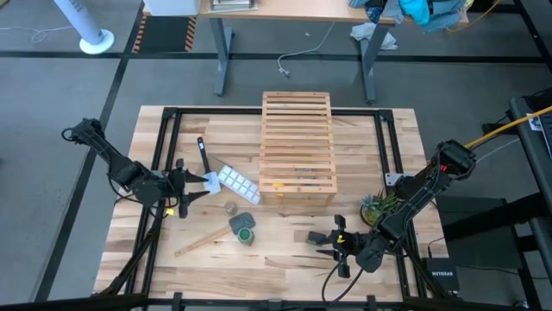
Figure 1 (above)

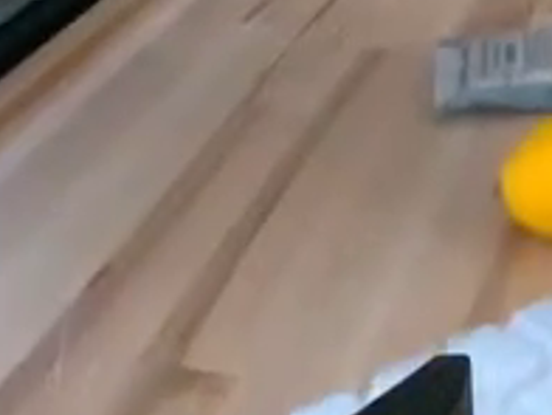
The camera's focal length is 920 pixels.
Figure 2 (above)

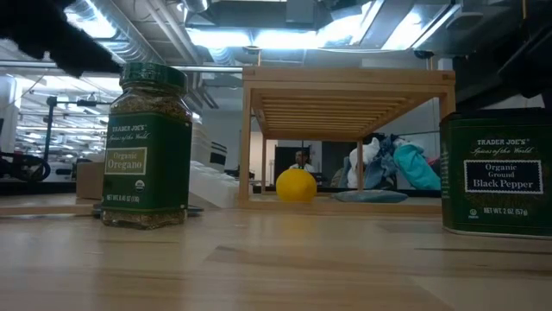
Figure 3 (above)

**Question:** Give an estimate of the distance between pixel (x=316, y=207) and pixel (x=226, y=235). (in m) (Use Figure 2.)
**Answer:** Around 0.041 m.

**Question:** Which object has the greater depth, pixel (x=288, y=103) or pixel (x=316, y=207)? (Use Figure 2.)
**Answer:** It would be pixel (x=288, y=103).

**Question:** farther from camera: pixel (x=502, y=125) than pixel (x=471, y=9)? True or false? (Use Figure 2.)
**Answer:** false

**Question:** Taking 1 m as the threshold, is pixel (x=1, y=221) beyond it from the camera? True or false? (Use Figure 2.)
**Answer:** false

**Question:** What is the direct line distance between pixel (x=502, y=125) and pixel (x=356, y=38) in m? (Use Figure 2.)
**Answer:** Around 0.137 m.

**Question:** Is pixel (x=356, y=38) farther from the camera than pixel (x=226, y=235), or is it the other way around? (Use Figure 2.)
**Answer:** pixel (x=356, y=38)

